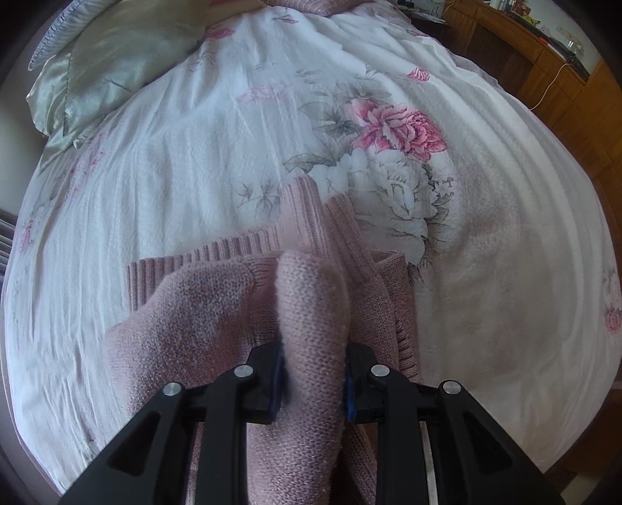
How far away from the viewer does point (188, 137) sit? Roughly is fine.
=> 24 cm
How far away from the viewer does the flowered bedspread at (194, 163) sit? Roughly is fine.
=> 24 cm
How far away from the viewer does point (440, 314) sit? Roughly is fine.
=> 18 cm
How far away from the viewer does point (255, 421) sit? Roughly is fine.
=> 7 cm
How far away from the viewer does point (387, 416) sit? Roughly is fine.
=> 6 cm
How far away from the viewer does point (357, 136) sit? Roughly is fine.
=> 23 cm
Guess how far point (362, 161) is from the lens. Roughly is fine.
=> 22 cm
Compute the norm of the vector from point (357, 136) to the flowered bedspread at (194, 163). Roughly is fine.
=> 19 cm
